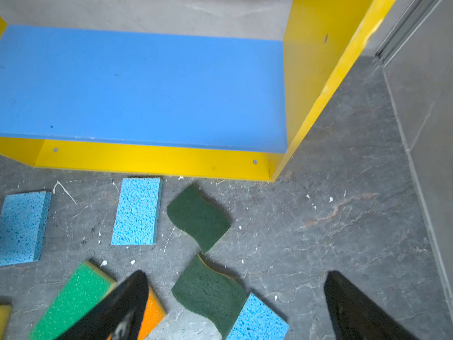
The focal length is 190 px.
| the green sponge @ (210,294) forward offset from the jaw tips along the tool axis (mm) | 133 |
| left-right and up-down from the gripper axis to the green sponge @ (210,294) (mm; count right and down as positive) | (-41, 226) |
| tool tip to the blue board @ (187,91) along axis (mm) | 257 |
| tool-frame planar end effector move to the blue board @ (187,91) (mm; use signs: + is right and down) | (-73, -56) |
| the dark-green sponge @ (193,214) forward offset from the jaw tips along the tool axis (mm) | 222 |
